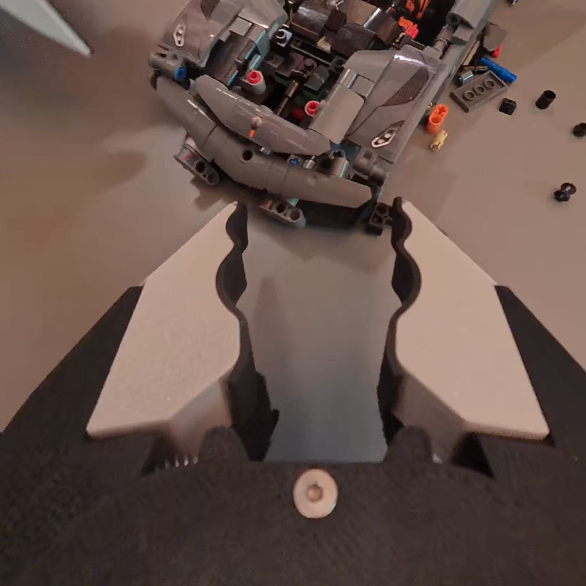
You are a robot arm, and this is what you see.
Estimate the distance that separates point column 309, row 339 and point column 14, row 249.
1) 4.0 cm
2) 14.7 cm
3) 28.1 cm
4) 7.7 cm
2
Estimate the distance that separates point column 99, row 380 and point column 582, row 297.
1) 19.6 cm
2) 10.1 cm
1
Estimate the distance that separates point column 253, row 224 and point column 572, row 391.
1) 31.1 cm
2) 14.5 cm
2
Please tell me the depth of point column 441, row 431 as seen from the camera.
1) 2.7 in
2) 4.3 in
1
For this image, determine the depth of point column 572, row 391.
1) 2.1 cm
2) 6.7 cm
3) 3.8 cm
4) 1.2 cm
2
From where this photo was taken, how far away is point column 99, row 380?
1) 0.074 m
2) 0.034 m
1
